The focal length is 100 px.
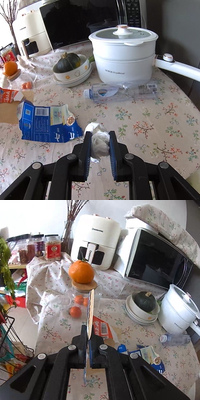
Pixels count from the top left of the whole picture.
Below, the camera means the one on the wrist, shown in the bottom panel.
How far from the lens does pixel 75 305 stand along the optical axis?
1.334 feet

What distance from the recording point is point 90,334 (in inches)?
3.78

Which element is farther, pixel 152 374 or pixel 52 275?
pixel 52 275

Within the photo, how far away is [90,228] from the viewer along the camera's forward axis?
376mm

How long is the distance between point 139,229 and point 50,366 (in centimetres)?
48.5

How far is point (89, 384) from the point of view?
18.7 cm

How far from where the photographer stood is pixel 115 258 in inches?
21.95

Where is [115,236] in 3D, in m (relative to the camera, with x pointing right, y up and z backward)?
(0.091, 0.326, -0.426)

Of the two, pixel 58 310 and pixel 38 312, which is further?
pixel 38 312

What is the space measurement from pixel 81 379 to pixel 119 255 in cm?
57.0

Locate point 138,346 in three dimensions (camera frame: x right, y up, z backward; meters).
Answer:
(0.146, -0.171, -0.315)

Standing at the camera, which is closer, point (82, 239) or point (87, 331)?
point (87, 331)

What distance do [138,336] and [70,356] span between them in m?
0.353

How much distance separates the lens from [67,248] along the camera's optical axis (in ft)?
1.756

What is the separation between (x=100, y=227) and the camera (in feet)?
1.220

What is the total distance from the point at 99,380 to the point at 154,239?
0.564 metres

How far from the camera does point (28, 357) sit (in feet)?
0.739
